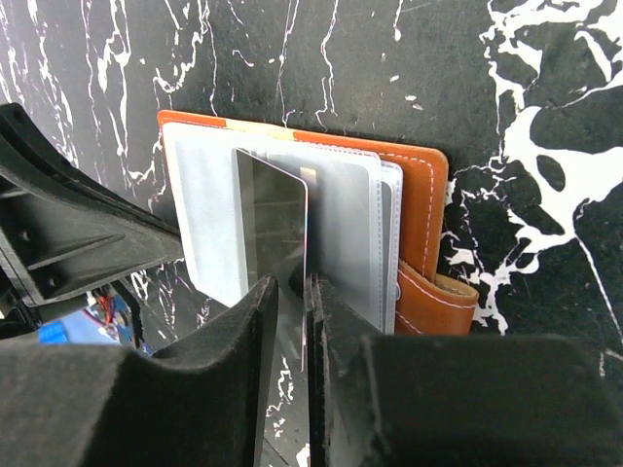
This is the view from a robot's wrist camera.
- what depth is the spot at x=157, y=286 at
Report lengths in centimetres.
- 30.3 cm
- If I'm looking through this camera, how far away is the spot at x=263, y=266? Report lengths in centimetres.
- 17.3 cm
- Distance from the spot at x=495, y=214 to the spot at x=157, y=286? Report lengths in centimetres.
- 26.7 cm
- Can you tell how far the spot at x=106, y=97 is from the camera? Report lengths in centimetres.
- 24.9 cm
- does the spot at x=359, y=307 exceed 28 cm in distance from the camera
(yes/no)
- No
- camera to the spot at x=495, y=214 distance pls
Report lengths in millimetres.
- 107 mm
